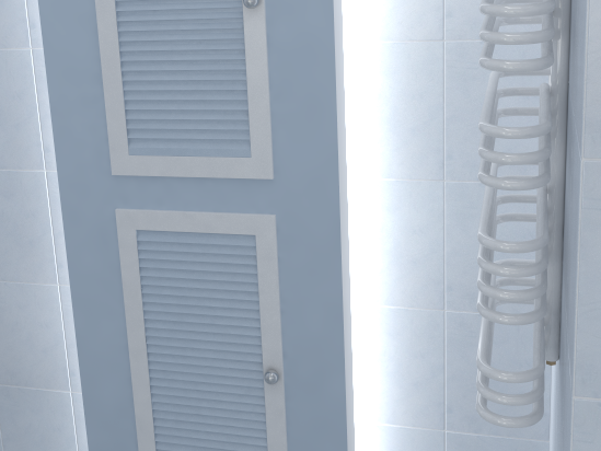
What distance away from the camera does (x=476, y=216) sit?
2351mm

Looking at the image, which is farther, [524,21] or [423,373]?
[423,373]

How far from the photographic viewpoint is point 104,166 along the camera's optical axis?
2.31 metres

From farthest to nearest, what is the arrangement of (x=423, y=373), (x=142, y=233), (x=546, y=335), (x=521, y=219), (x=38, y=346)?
(x=38, y=346) → (x=423, y=373) → (x=142, y=233) → (x=521, y=219) → (x=546, y=335)

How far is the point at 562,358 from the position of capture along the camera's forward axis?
1751 mm

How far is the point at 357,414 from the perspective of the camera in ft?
8.53

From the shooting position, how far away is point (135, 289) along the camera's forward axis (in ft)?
7.83

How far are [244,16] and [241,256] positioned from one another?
1.86 ft

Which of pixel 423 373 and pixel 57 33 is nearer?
pixel 57 33

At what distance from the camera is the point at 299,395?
239 cm

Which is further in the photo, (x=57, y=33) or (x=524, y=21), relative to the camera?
(x=57, y=33)

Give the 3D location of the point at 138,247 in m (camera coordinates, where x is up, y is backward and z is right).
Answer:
(-0.06, -2.35, -0.40)

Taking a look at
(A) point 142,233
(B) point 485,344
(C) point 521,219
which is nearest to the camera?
(B) point 485,344

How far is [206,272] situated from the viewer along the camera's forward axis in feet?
7.67

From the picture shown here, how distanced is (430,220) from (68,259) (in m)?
0.90

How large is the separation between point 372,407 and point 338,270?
1.64 ft

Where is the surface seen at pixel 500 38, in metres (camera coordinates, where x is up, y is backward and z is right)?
(0.27, -1.42, 0.29)

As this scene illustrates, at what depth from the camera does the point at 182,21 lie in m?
2.14

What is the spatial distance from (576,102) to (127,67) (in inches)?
44.7

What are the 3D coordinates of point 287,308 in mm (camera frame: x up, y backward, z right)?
(-195, -2320, -33)

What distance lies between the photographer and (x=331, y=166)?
2.18 metres

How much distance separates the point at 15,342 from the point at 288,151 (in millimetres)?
1112

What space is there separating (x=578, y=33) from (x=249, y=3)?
0.86 meters
